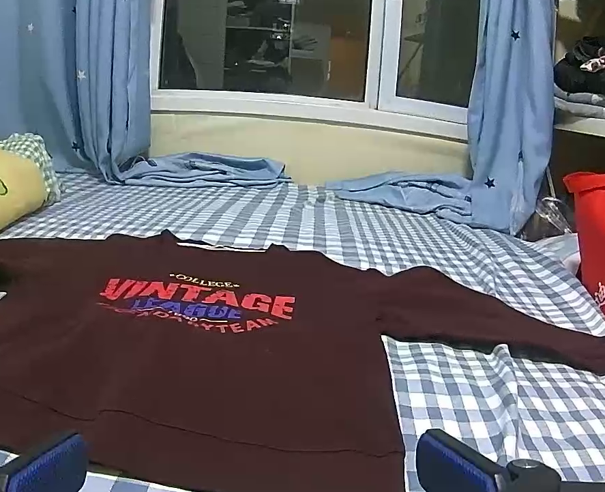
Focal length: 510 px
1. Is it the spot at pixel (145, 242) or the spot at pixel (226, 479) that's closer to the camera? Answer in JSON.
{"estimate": "spot at pixel (226, 479)"}
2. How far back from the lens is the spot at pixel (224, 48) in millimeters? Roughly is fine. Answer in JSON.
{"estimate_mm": 1757}
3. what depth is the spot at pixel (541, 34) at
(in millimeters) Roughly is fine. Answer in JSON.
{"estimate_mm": 1360}
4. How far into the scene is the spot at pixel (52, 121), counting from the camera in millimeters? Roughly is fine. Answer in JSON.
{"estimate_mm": 1599}
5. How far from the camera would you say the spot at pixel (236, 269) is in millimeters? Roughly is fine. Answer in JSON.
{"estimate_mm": 768}
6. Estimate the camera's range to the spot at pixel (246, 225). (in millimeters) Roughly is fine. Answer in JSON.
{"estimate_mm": 1158}
